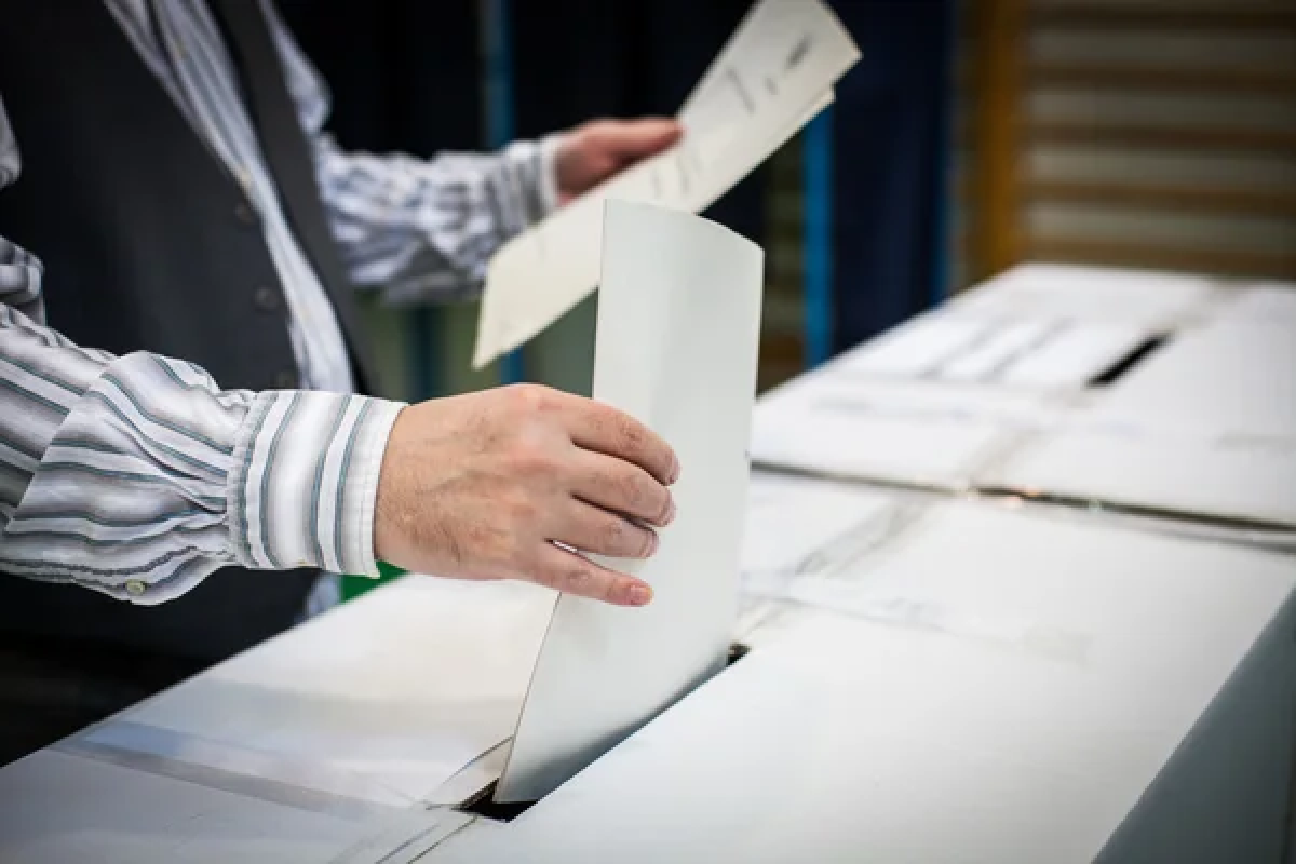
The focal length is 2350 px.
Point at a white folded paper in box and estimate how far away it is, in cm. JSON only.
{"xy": [707, 430], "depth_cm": 98.0}
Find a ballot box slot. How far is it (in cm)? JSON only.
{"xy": [517, 808], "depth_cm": 93.8}
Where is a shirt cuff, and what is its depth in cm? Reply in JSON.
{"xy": [307, 480], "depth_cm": 92.8}
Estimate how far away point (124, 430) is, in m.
0.931
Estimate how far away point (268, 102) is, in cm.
132.6
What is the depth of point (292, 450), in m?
0.934
